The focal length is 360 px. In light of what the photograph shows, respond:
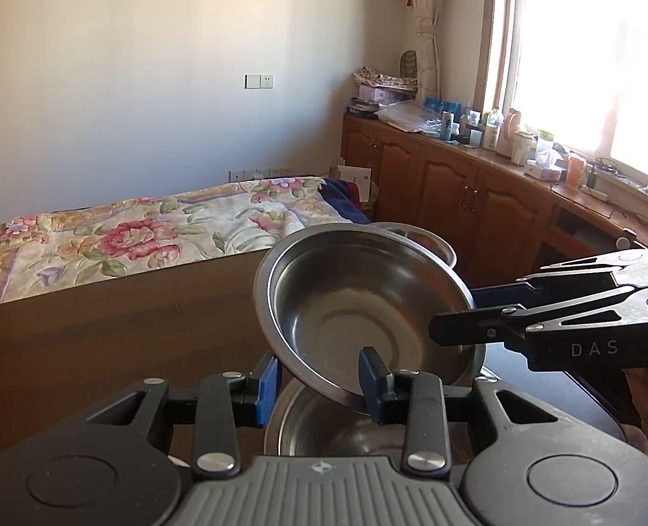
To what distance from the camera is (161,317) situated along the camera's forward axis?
0.335 m

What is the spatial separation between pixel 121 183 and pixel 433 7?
210.3 cm

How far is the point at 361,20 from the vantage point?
6.261ft

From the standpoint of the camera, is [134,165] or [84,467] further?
[134,165]

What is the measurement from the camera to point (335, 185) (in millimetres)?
1458

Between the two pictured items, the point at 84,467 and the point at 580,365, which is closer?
the point at 84,467

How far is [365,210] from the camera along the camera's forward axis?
2079 millimetres

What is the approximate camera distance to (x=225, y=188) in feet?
4.414

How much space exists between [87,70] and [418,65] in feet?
6.248

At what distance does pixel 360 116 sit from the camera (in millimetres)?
2072

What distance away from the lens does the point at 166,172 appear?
1.893 metres

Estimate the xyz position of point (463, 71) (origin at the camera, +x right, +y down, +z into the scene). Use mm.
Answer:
(791, -1099, 1709)

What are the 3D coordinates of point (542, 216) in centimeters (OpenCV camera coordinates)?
(80.0, -17.5, 112.0)

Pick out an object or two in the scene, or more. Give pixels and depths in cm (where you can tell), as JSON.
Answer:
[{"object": "small steel bowl", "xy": [421, 233]}, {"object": "flowered quilt", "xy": [152, 230], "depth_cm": 106.1}, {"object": "dark wooden table", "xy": [80, 335], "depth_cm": 29.4}, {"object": "large steel bowl", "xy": [359, 306], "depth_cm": 21.5}]

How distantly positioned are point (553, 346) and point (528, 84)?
196.4 centimetres

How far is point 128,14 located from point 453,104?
6.079ft

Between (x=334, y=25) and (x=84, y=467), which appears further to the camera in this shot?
(x=334, y=25)

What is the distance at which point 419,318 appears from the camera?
211 mm
